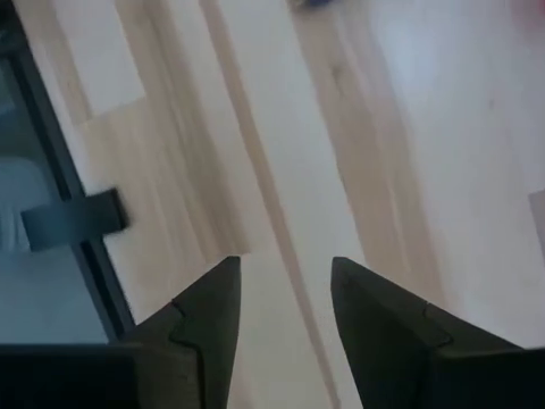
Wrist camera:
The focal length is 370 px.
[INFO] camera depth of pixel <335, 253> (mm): 210
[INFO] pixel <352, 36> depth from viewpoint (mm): 193
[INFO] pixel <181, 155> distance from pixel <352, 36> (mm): 111
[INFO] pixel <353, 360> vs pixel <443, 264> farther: pixel <443, 264>
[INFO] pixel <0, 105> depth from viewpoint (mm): 208
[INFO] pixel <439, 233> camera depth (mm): 206
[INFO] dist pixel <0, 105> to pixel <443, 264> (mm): 273
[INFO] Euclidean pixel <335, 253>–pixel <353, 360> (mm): 122
